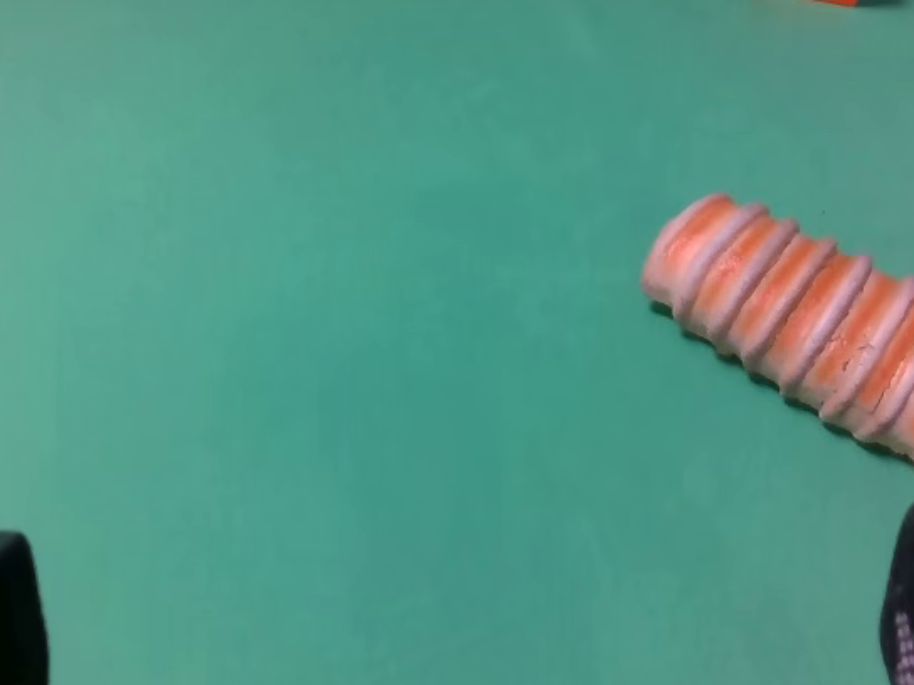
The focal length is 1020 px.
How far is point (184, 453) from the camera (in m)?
0.383
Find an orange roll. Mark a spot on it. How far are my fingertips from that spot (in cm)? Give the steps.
Where the fingertips would meet: pixel (451, 591), depth ≈ 12.4 cm
Orange roll: pixel (854, 344), depth ≈ 36.5 cm
Ahead = object depth − fingertip depth = 36.5 − 12.4 = 24.1 cm
Right of the fingertips ≈ 14.9 cm
Down from the fingertips ≈ -3.0 cm
Distance = √(ahead² + right² + down²) = √(24.1² + 14.9² + (-3.0)²) = 28.5 cm
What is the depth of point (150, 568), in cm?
35.5
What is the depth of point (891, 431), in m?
0.368
